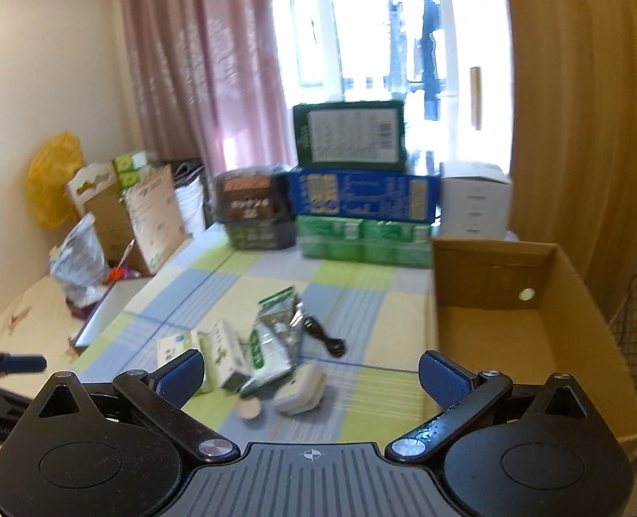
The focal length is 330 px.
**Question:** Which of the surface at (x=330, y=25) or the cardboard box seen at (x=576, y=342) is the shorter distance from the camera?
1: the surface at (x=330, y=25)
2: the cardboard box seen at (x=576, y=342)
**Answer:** 2: the cardboard box seen at (x=576, y=342)

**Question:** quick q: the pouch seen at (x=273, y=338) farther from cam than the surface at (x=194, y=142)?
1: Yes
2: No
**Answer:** 2: No

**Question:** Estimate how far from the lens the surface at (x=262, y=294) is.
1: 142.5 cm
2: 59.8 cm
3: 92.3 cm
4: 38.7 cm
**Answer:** 2: 59.8 cm

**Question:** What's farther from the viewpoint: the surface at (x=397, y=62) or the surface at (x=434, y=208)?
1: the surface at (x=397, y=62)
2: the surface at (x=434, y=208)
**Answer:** 1: the surface at (x=397, y=62)

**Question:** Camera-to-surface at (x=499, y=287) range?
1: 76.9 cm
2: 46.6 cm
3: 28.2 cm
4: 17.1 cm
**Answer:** 2: 46.6 cm

